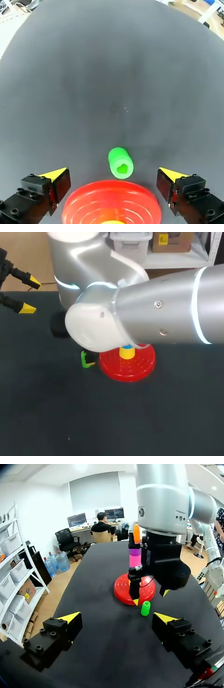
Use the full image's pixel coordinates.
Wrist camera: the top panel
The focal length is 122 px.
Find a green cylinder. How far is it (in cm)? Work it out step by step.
Location: (120, 162)
Edges: (109, 165), (132, 160)
Apparent size = sqrt((132 - 109)^2 + (165 - 160)^2) = 24 px
True size ≈ 2.4 cm
Depth = focal length * true size / apparent size = 122 * 2.4 / 24 = 12.2 cm
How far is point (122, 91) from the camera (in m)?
0.17
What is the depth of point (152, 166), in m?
0.17
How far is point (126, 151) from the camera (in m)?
0.16
